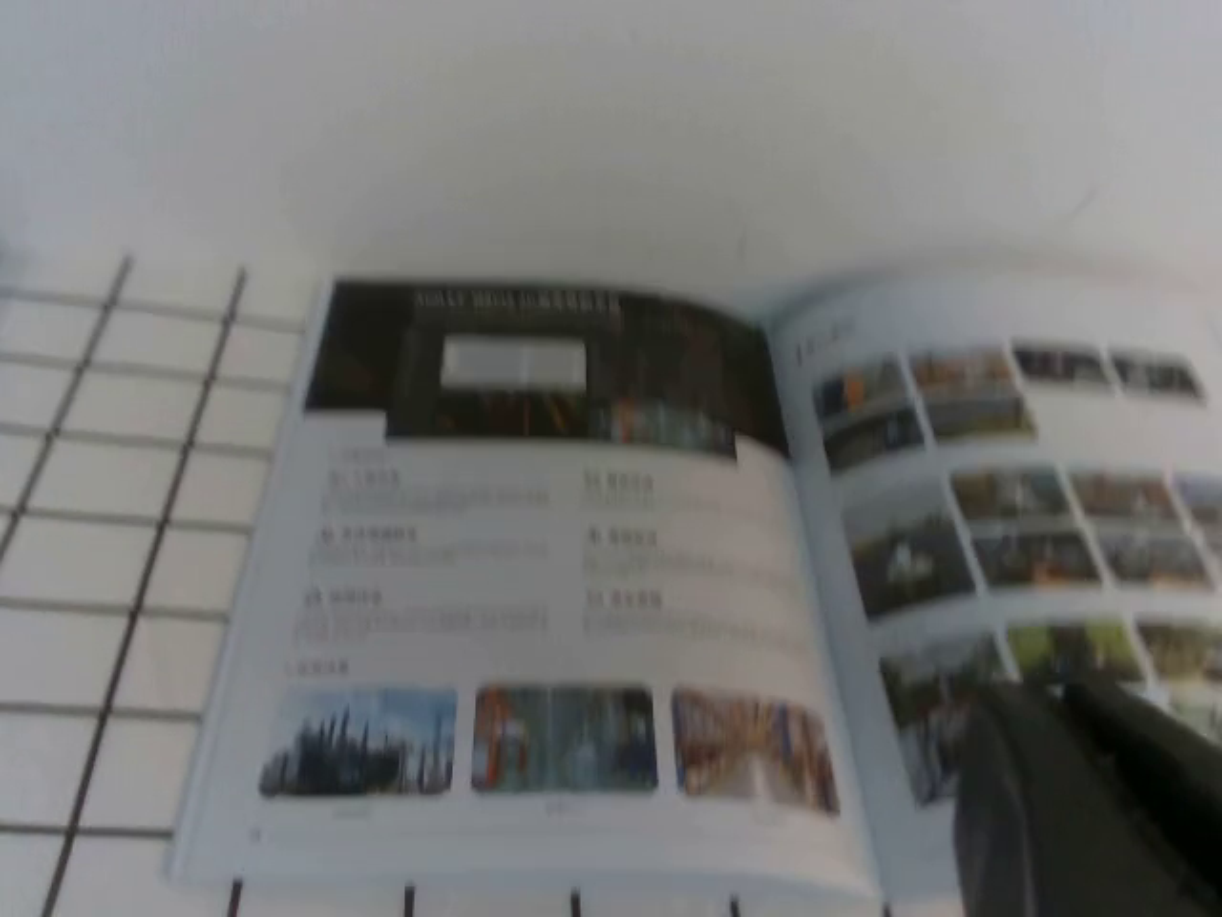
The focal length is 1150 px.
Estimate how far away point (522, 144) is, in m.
0.48
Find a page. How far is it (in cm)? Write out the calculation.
Position in the image: (524, 650)
Edge pixels: (242, 579), (807, 594)
Size in pixels = sqrt((807 - 242)^2 + (594 - 579)^2) = 565 px
True size: about 20.4 cm
Distance from the camera = focal length * true size / size in pixels = 1150 * 20.4 / 565 = 41.5 cm
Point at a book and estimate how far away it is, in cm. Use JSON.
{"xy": [634, 587], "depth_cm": 40.9}
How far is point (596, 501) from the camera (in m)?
0.44
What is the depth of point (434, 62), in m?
0.45
